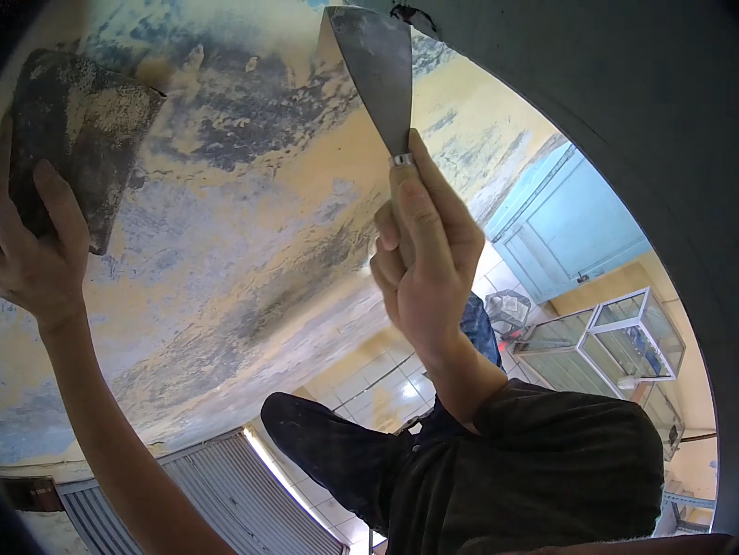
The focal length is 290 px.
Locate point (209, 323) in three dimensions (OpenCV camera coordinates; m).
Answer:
(-0.255, 0.072, 0.397)

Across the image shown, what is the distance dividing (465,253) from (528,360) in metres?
2.685

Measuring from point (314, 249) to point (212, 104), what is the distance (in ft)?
0.990

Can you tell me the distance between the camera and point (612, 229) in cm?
134.1

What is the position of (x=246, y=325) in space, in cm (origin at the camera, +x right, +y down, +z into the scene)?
(-23.6, 9.0, 50.1)

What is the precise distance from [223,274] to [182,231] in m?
0.109

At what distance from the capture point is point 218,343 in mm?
482

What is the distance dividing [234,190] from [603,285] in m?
2.453

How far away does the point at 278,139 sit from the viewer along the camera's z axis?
21.4 cm

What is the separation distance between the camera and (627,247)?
1.336 meters

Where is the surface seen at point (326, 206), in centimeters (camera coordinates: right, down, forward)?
(-5.5, -9.0, 35.2)

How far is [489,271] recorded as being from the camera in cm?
270.0

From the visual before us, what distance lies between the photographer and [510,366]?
8.277ft

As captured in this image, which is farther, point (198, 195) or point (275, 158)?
point (275, 158)

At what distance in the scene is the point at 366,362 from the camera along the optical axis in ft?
7.594

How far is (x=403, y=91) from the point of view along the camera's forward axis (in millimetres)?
172

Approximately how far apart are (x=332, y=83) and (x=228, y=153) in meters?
0.100

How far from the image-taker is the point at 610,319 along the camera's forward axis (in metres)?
1.296

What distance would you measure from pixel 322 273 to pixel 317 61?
1.346 ft
